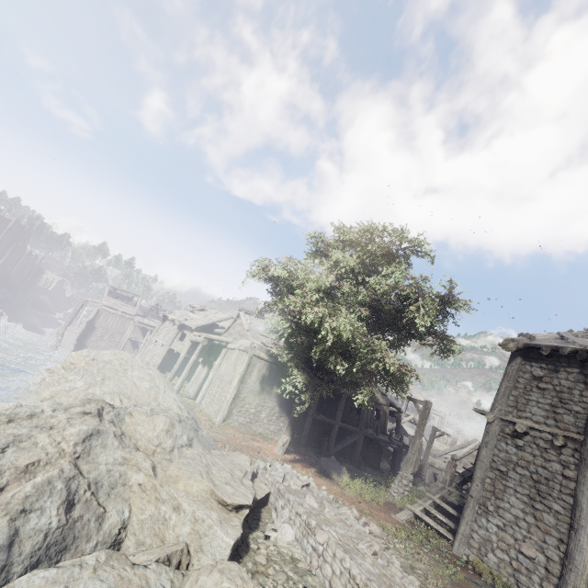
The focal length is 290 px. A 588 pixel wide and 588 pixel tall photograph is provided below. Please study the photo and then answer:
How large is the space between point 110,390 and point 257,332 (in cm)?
1114

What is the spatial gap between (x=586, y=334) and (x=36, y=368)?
3433cm

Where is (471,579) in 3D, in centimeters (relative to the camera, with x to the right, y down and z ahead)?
(508, 816, 841)

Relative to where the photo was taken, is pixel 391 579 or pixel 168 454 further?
pixel 168 454

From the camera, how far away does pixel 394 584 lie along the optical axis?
258 inches

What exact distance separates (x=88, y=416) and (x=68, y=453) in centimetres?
151

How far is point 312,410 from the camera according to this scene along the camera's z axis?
789 inches

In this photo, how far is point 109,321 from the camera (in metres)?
42.8

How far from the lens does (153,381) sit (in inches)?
664

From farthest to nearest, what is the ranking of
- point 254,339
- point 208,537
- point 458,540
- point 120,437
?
point 254,339, point 458,540, point 120,437, point 208,537

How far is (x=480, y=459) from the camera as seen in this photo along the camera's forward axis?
412 inches

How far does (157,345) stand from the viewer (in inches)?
1264

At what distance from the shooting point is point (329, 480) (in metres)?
13.8

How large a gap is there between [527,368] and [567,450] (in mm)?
2849

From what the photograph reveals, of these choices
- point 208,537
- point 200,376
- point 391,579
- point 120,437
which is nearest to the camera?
point 208,537

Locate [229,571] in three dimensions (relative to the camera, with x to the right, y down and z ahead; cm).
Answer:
(-112, 479, 507)

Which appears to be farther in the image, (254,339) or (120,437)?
(254,339)

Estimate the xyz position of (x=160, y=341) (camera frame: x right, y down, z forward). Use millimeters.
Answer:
(-14621, 5175, 32156)

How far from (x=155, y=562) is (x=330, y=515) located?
5.40 m

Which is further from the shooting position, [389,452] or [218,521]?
[389,452]

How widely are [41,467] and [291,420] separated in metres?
11.4

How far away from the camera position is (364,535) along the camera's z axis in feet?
26.6

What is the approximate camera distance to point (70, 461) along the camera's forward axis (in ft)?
21.6
